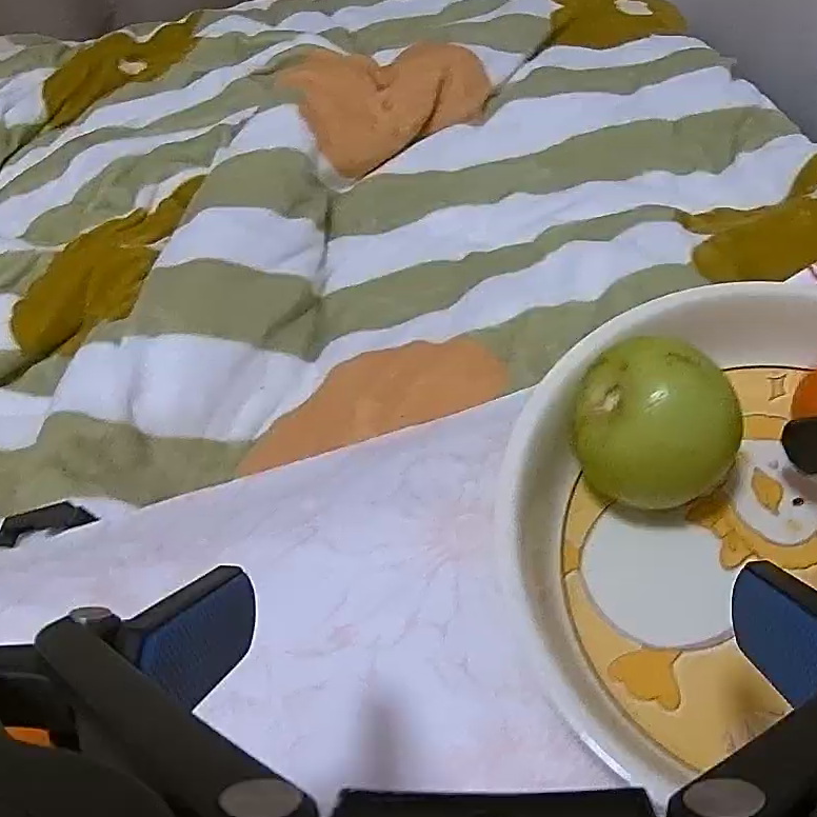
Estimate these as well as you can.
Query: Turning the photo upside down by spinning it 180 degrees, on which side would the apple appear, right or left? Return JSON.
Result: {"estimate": "left"}
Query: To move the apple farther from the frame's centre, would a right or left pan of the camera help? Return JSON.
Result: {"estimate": "left"}
